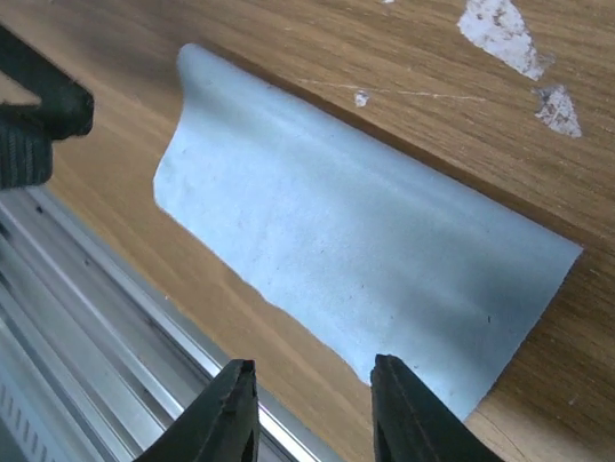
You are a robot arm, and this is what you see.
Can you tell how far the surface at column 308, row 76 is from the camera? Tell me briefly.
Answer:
Maybe 14.1 cm.
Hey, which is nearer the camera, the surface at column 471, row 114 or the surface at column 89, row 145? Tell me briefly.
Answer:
The surface at column 471, row 114 is nearer the lens.
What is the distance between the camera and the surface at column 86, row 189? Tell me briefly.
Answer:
I'd say 21.8 cm.
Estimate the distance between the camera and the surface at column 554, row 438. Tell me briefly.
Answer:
Maybe 10.9 cm.
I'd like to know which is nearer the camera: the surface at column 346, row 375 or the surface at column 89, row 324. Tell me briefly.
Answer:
It's the surface at column 346, row 375.
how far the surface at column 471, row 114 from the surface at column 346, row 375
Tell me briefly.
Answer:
They're about 8.6 cm apart.
